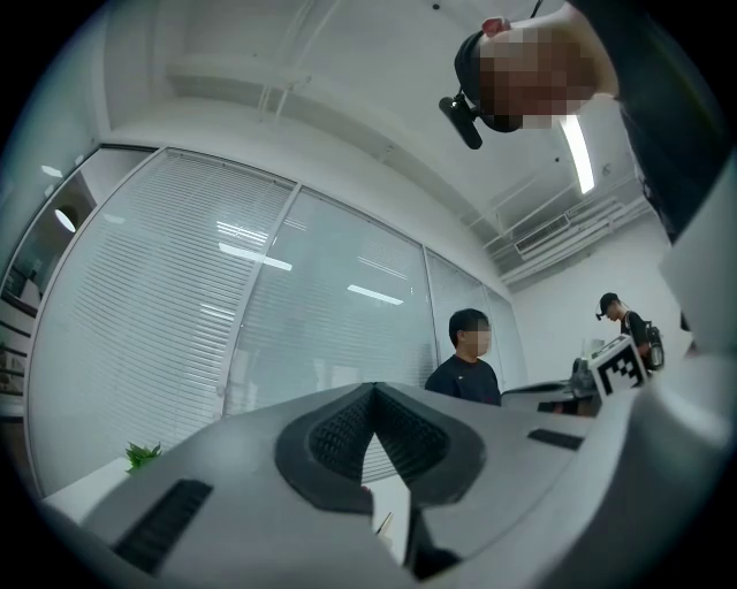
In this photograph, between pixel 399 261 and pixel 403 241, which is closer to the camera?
pixel 399 261

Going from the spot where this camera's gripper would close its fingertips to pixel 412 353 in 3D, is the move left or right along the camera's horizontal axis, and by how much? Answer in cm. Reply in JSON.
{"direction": "right", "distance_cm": 24.3}

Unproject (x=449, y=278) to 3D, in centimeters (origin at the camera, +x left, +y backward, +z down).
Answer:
(-74.9, -154.6, -13.9)

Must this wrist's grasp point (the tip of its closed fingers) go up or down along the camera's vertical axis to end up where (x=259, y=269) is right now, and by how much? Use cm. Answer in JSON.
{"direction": "up", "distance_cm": 16.0}

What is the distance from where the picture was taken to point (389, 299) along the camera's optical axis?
3.408 ft

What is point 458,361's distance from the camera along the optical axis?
0.880m

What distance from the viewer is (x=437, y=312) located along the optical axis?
1240 mm

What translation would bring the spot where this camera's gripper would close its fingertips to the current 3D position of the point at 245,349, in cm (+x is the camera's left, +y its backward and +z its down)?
(47.0, -44.0, 15.4)

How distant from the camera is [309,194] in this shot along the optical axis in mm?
1035

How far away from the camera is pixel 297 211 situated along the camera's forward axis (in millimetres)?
933

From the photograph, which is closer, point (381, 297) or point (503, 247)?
point (381, 297)

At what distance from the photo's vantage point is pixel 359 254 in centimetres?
105.5

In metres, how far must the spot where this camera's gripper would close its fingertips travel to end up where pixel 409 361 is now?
0.917

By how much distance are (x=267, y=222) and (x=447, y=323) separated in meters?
1.364

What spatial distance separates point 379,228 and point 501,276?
2507mm

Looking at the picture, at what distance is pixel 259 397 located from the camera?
20.05 inches

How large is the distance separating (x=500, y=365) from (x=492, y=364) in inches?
8.81

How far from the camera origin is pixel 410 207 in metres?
1.708

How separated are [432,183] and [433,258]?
130.1 centimetres

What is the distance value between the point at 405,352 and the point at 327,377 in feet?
1.537

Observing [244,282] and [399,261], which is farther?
[399,261]

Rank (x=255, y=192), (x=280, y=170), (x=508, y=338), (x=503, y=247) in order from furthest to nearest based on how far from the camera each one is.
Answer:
(x=503, y=247) > (x=508, y=338) > (x=280, y=170) > (x=255, y=192)

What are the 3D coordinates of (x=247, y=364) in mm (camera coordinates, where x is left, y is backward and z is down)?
(449, -532, 258)

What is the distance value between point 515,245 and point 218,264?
3284 mm

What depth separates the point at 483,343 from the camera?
0.847 metres

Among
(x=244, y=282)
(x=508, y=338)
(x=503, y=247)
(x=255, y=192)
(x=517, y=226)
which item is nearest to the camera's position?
(x=244, y=282)

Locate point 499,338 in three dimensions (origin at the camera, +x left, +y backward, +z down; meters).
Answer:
(-1.506, -1.720, 0.528)
